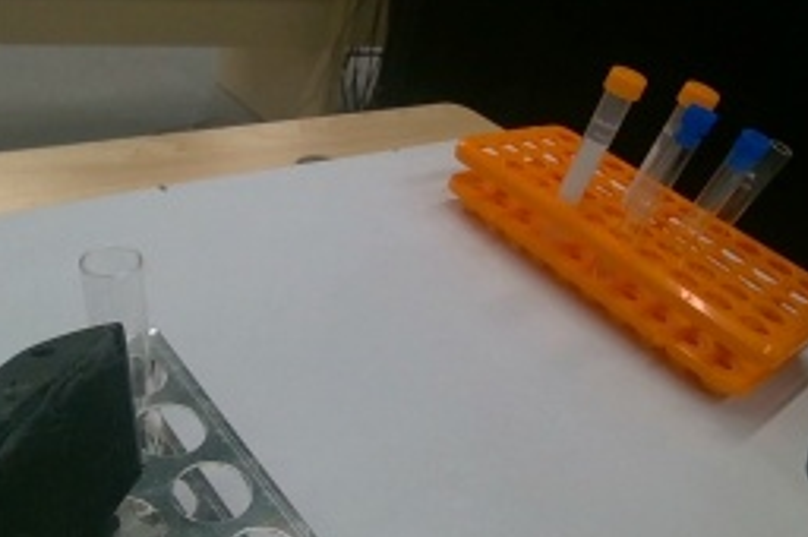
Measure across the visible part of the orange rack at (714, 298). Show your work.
True span ≈ 24.0 cm
Opposite edges: (458, 144), (793, 353)
Span in pixels = √((793 - 458)² + (353 - 144)²) = 395 px
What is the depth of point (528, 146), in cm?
49.6
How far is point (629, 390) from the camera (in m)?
0.373
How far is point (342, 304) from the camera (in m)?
0.367
